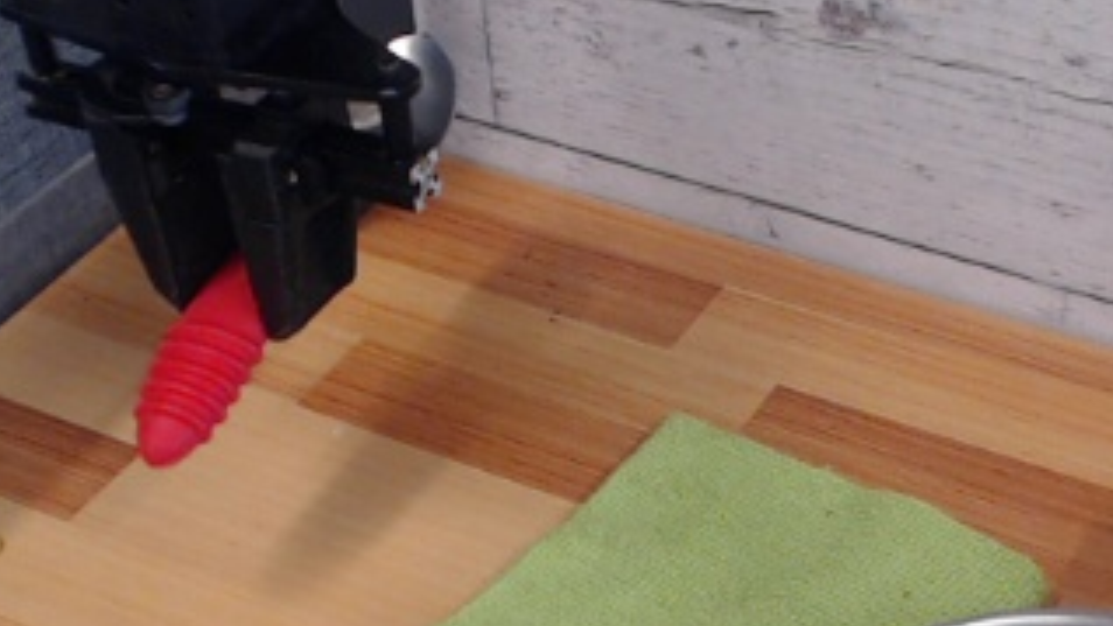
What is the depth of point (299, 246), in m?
0.445
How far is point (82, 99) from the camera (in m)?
0.447
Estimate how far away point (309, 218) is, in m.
0.443
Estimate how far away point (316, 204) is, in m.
0.444
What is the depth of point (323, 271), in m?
0.469
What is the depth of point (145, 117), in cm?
44.7
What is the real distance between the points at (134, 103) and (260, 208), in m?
0.038
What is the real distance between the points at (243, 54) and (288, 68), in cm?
1.2
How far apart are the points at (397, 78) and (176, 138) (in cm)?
6.2
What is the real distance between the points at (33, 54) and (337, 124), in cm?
7.3
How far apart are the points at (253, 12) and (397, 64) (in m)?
0.033
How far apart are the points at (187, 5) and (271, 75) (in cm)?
2.0
